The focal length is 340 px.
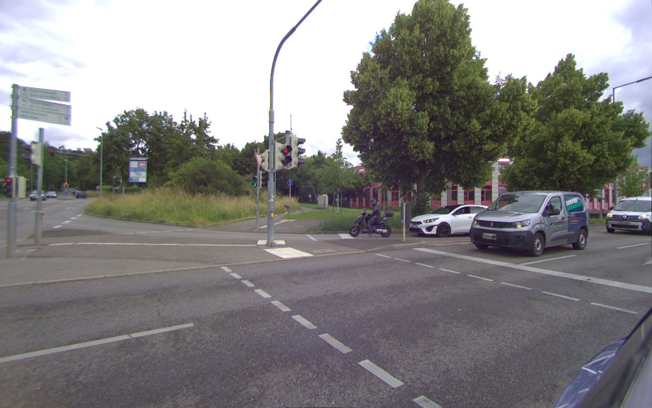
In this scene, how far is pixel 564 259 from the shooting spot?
847 centimetres

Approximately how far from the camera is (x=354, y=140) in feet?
63.7

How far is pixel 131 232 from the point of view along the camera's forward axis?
547 inches

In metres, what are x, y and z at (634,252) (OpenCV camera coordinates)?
(9.10, 1.45, 9.81)

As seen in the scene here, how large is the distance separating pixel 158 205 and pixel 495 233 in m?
20.5

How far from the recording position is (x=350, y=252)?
9126mm

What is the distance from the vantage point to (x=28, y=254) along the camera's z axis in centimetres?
810

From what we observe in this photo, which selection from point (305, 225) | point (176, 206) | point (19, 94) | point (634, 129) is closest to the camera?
point (19, 94)

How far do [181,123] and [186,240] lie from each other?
93.6 ft

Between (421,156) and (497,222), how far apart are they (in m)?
7.94

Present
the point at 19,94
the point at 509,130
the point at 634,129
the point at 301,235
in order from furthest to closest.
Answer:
the point at 634,129, the point at 509,130, the point at 301,235, the point at 19,94

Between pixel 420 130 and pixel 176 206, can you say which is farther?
pixel 176 206

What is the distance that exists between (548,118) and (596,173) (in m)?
5.19

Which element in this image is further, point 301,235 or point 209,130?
point 209,130

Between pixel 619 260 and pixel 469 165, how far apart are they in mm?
11057

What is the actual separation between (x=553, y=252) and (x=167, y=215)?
19790 mm

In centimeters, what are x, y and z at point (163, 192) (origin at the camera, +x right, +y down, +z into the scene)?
(-1256, -56, 2685)

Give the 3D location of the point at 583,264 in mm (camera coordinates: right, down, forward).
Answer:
(6059, 1436, 7799)

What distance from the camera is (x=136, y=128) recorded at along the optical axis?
39.0 metres

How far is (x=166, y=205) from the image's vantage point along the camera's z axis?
22.4 m

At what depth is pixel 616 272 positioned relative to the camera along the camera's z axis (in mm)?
6901

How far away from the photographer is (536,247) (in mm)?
8984

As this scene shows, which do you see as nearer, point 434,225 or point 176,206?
point 434,225
